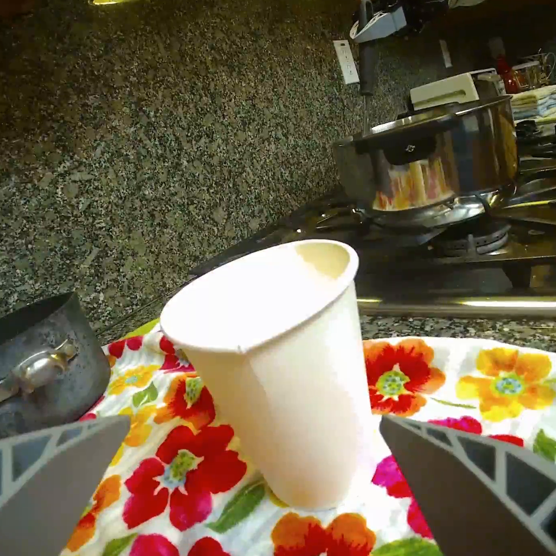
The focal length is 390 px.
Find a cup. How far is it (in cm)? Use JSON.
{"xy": [294, 423], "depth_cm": 14.5}
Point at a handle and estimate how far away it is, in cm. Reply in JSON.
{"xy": [47, 364], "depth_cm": 30.7}
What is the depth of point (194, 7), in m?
0.634
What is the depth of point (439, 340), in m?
0.240
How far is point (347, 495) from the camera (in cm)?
18.1
